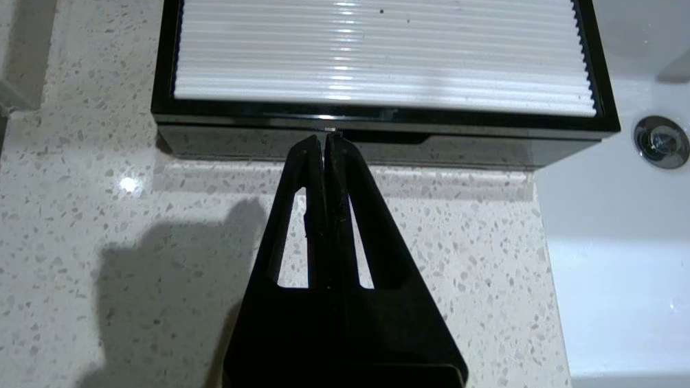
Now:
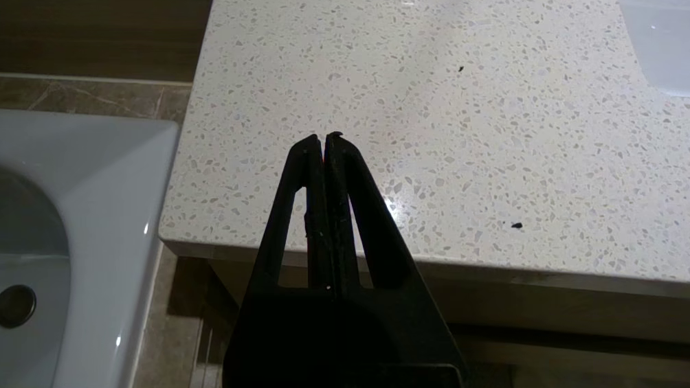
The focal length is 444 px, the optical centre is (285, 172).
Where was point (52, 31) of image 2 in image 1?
out of view
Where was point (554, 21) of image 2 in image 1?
[467, 314]
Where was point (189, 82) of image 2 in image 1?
hidden
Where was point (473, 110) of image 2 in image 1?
out of view
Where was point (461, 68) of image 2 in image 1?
out of view
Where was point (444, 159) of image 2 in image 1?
out of view
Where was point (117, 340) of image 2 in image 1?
out of view
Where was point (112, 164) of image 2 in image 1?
out of view
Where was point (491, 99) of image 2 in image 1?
out of view
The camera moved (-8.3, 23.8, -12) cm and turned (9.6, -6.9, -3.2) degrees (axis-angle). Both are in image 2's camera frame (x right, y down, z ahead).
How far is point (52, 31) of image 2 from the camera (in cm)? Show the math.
Match in image 1: out of view, so can't triangulate
Depth by eye ≈ 55.5 cm
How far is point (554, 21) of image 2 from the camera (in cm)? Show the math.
Match in image 1: (467, 314)
Lens distortion: small
Without the rotation = (467, 314) rotated by (-9.6, 6.9, 3.2) degrees = (539, 427)
Disparity in y = 427 - 21 = 406 px
Pixels from centre = 427 - 172 = 255 px
Depth = (focal length × move down - pixels from centre × move ahead) / disparity = (444 × 23.8 - 255 × (-12)) / 406 = (10567.2 - (-3060)) / 406 = 13627.2 / 406 = 33.6 cm
